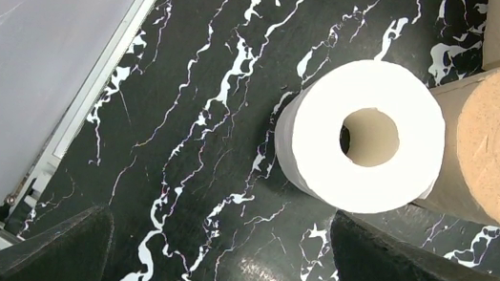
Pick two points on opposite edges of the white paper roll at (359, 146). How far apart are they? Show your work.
Actual size ≈ 10.1 cm
Opposite edges: (359, 61), (359, 212)
Size in pixels = 212 - 61 = 151 px
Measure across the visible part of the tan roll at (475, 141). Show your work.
Actual size ≈ 10.1 cm
Opposite edges: (475, 75), (475, 221)
Size in pixels = 221 - 75 = 146 px
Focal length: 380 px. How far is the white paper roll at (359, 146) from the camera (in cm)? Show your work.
Depth = focal length · actual size / size in pixels = 380 · 10.1 / 151 = 25.4 cm
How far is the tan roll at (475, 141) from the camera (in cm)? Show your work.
Depth = focal length · actual size / size in pixels = 380 · 10.1 / 146 = 26.3 cm
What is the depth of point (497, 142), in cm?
24.5
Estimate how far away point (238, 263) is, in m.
0.355
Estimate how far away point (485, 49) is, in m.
0.319
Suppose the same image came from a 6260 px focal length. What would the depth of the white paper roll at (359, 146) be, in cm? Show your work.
Depth = focal length · actual size / size in pixels = 6260 · 10.1 / 151 = 418.7 cm
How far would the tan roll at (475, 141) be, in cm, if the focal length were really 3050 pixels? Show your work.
Depth = focal length · actual size / size in pixels = 3050 · 10.1 / 146 = 211.0 cm
